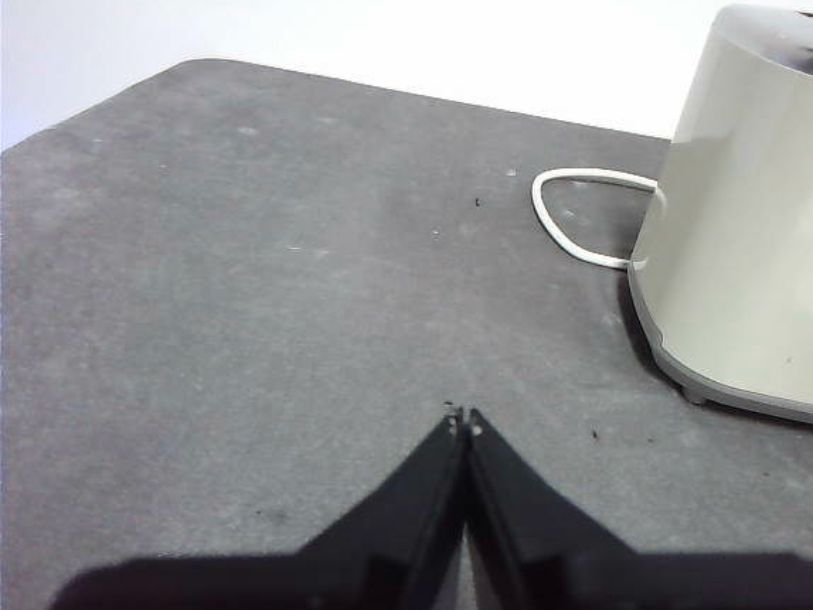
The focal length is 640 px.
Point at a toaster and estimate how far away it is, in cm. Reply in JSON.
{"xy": [766, 268], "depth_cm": 29.1}
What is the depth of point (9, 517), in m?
0.23
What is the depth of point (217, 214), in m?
0.44
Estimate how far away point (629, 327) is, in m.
0.40
